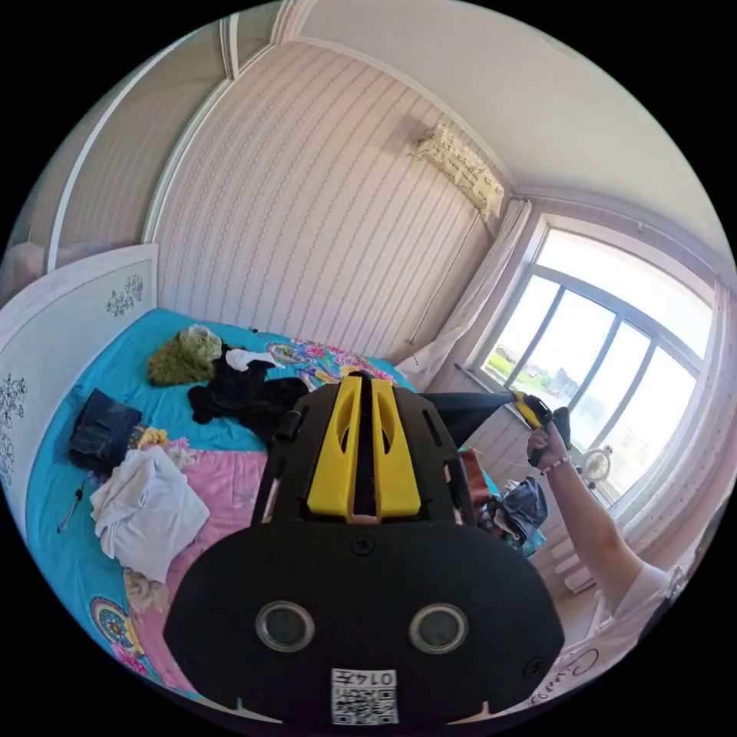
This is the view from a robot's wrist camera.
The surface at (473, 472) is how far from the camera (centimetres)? Approximately 87.0 centimetres
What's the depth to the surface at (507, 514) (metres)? Approximately 0.666 metres
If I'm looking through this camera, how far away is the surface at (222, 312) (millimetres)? Approximately 1352 millimetres
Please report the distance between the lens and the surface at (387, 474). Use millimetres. Approximately 70 millimetres
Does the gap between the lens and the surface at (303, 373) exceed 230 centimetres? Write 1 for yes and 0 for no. 0
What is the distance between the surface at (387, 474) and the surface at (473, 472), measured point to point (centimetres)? Approximately 100.9 centimetres
